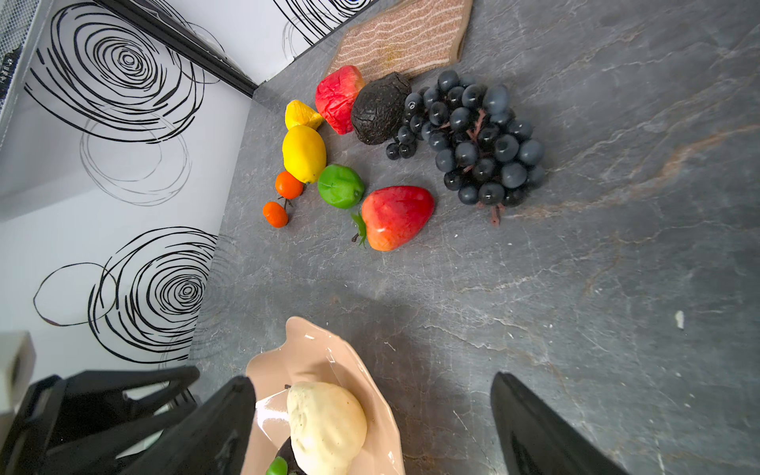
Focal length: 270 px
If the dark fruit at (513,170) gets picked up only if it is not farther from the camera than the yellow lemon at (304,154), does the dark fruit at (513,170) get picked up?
yes
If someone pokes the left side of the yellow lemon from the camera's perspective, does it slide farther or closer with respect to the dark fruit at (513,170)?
closer
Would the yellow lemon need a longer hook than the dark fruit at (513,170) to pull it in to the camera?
yes
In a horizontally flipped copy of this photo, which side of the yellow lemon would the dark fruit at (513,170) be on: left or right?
left
